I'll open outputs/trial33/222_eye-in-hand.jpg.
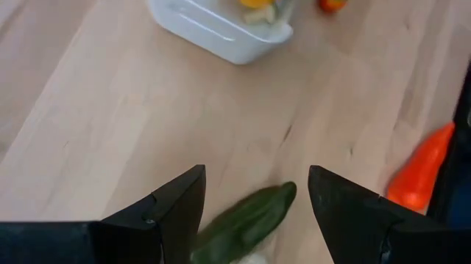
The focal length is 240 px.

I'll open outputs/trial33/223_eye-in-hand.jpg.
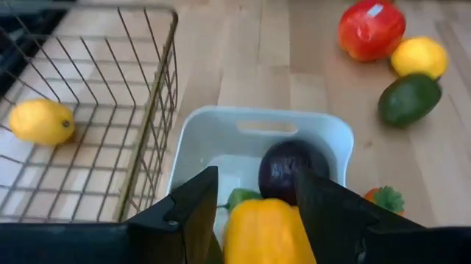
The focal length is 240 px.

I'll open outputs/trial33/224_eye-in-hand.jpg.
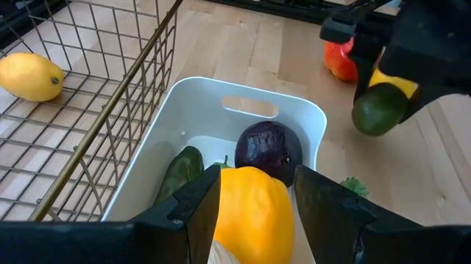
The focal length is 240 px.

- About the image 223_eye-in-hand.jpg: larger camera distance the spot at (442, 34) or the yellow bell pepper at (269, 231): spot at (442, 34)
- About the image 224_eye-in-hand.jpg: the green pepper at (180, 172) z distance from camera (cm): 21
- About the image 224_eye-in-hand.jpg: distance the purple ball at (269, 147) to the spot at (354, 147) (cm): 15
